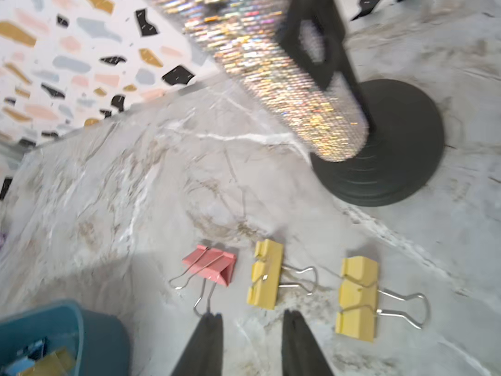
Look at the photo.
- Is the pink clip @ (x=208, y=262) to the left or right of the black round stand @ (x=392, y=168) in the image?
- left
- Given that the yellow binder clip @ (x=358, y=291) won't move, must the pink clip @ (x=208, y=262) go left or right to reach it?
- right
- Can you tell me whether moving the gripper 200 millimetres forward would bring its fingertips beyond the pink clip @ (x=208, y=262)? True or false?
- true
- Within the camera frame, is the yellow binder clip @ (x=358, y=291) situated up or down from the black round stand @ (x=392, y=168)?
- down
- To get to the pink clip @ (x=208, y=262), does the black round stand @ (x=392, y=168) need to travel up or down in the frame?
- down
